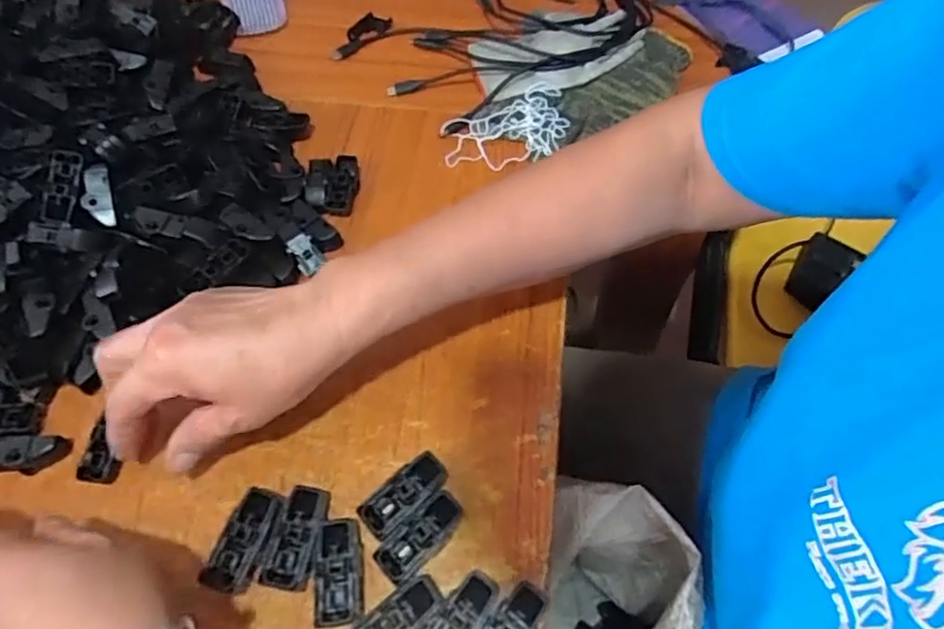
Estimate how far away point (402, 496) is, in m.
0.354
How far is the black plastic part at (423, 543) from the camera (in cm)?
35.4
